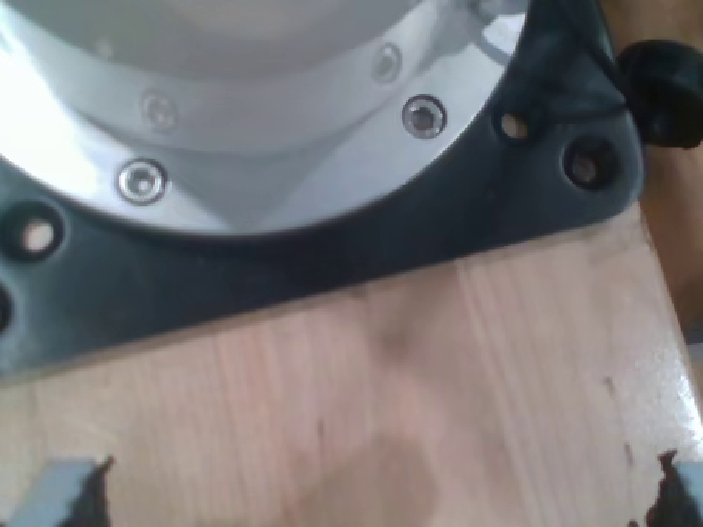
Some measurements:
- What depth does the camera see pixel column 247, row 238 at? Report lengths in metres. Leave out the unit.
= 0.171
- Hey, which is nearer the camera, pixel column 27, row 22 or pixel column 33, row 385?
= pixel column 27, row 22
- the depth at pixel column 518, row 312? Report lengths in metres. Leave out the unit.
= 0.195
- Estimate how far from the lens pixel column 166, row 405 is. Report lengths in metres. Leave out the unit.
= 0.186
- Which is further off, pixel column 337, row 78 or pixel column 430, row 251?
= pixel column 430, row 251
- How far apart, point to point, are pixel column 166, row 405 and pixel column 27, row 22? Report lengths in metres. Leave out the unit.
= 0.102
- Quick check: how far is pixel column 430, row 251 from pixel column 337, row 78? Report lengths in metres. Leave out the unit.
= 0.083
